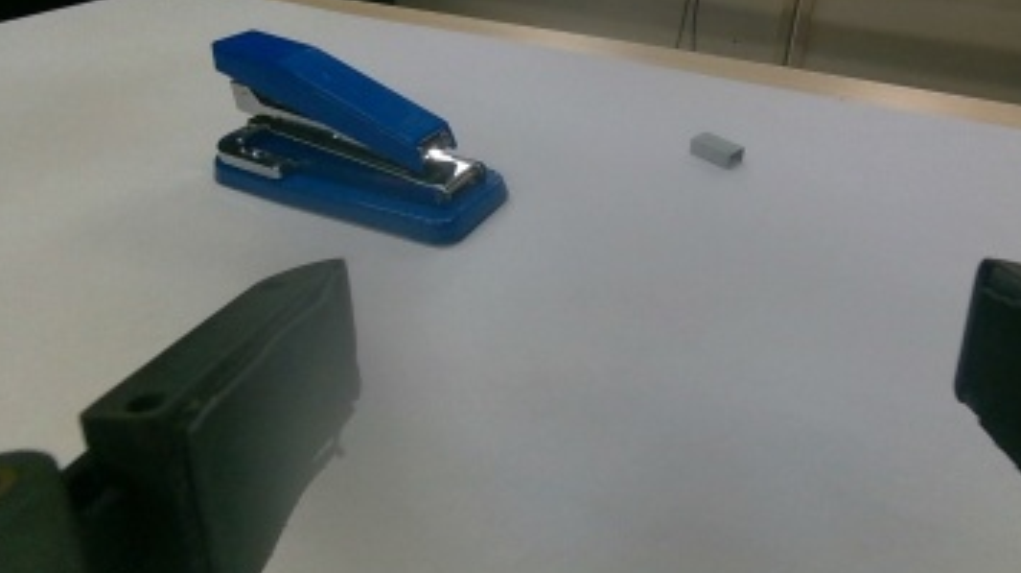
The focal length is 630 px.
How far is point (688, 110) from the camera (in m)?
0.357
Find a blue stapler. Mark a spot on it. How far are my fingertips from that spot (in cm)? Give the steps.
Where the fingertips would meet: pixel (646, 274), depth ≈ 11.2 cm
Blue stapler: pixel (340, 151), depth ≈ 26.4 cm
Forward = object depth - fingertip depth = 26.4 - 11.2 = 15.2 cm
Right of the fingertips ≈ -11.7 cm
Down from the fingertips ≈ -4.3 cm
Total distance = √(forward² + right² + down²) = √(15.2² + (-11.7)² + (-4.3)²) = 19.7 cm
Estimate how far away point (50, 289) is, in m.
0.221
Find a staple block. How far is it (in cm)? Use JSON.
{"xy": [714, 148], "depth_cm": 30.5}
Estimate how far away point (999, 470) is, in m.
0.167
